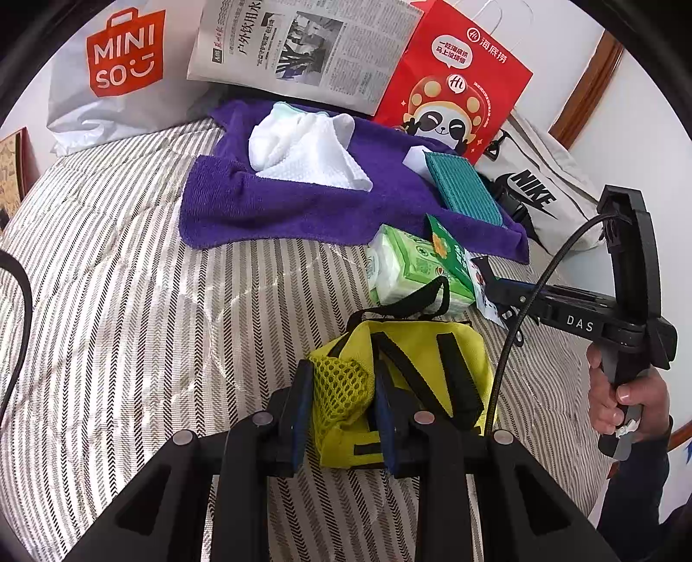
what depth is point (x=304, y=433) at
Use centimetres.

about 8.0 cm

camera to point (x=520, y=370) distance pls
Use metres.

about 0.187 m

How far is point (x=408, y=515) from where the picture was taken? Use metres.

about 0.098 m

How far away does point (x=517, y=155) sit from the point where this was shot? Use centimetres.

about 36.0 cm

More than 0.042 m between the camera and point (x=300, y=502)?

yes

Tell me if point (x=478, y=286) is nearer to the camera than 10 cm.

no

